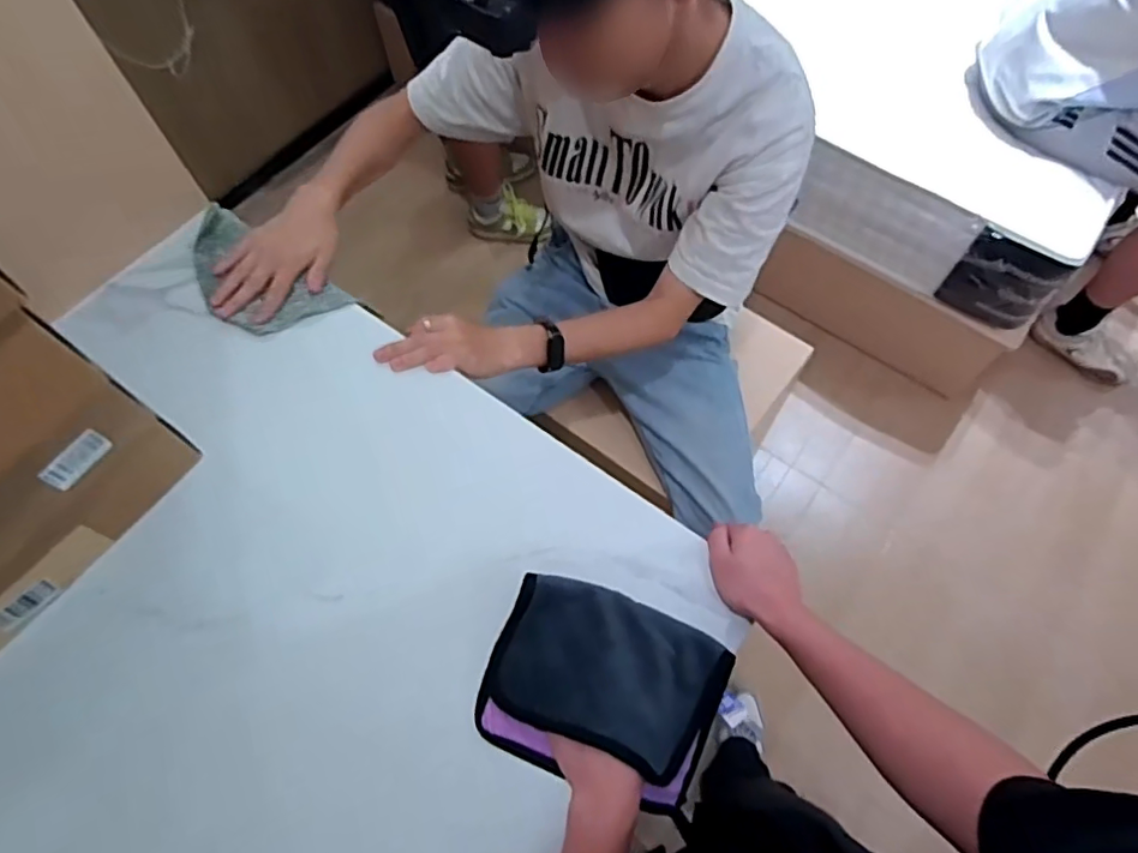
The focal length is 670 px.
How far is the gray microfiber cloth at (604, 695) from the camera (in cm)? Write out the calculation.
Endpoints: (492, 647), (709, 732)
Physical span ≈ 19.4 cm
Span in the image = √((709 - 492)² + (732 - 647)²) = 233 px
Distance = focal length · physical span / span in the image = 670 · 19.4 / 233 = 55.8 cm
